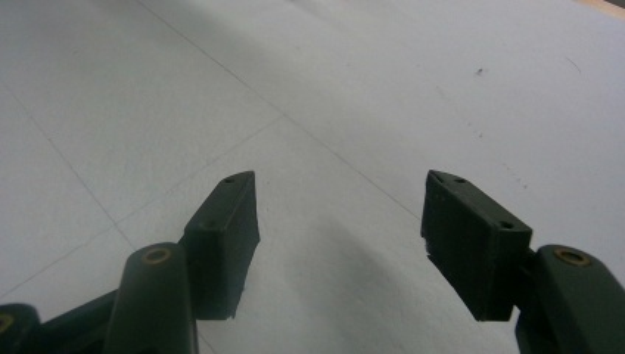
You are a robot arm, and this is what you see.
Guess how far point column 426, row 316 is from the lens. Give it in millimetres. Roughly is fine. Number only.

120

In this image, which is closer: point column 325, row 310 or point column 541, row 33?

point column 325, row 310

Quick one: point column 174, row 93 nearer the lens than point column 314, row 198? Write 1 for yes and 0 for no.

0

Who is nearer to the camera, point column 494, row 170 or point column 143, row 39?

point column 494, row 170

